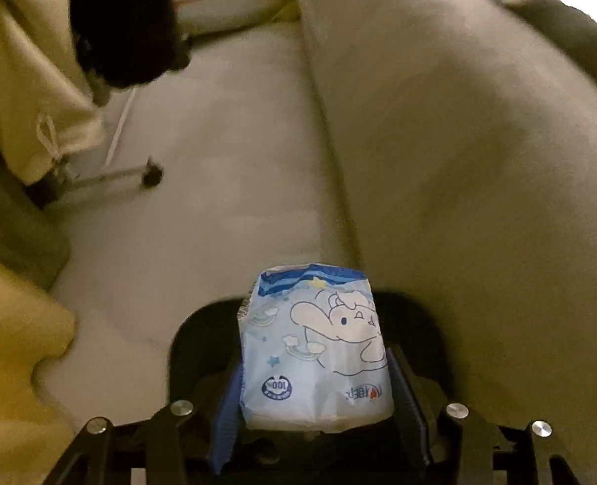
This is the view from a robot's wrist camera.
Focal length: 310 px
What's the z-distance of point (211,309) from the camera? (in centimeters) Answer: 21.5
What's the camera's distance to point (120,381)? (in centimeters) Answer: 42.4
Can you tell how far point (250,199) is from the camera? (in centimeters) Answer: 59.6
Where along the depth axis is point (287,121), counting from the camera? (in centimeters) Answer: 70.6
